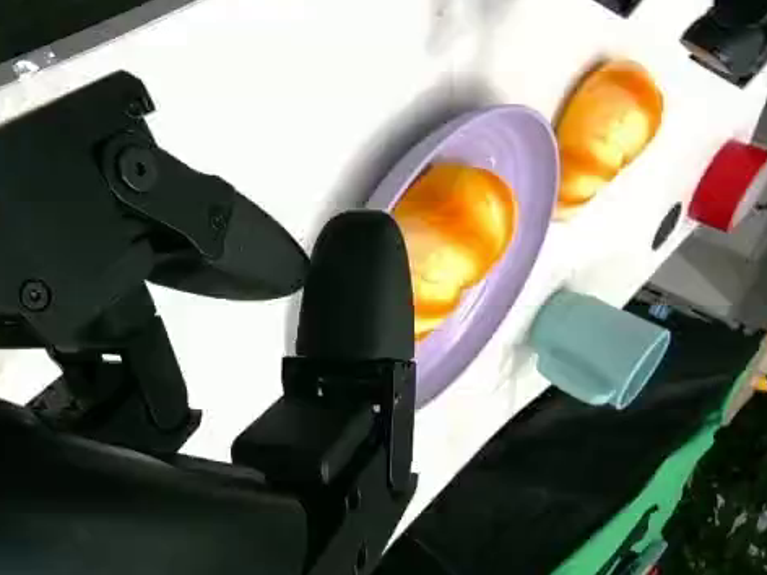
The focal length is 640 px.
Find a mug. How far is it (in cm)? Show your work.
Pixel: (593, 350)
Opposite edges: (532, 325), (650, 376)
Apparent span = √((650 − 532)² + (376 − 325)²) = 129 px
Physical span ≈ 11.1 cm
Distance from the camera = focal length × physical span / apparent span = 640 × 11.1 / 129 = 55.1 cm
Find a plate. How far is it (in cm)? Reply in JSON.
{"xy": [528, 138], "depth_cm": 35.5}
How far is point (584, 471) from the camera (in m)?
1.025
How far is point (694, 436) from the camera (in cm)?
105.7
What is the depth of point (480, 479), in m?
1.047
